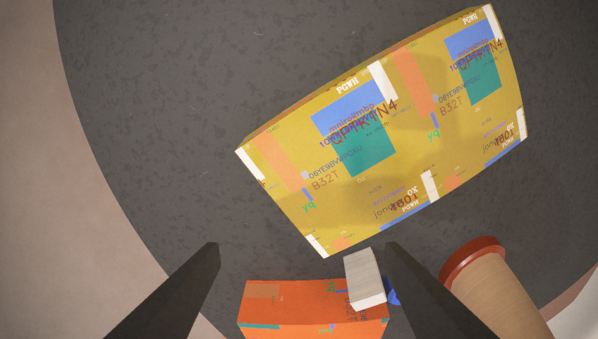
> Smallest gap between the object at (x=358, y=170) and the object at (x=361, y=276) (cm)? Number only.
3.5
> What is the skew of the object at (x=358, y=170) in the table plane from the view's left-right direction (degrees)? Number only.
34
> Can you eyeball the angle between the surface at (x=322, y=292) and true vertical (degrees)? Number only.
0
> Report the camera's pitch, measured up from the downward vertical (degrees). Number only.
25
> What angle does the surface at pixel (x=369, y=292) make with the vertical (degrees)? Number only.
0
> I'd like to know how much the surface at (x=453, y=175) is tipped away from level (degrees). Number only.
0
